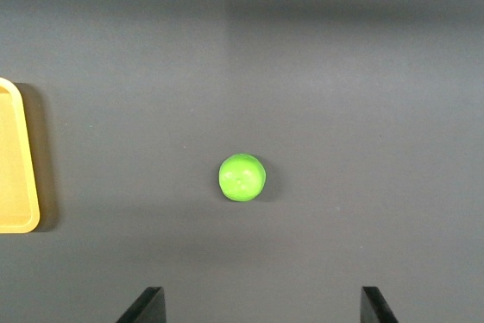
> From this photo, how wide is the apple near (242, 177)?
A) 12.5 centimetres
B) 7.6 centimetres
B) 7.6 centimetres
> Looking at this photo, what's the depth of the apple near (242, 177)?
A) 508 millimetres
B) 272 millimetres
A) 508 millimetres
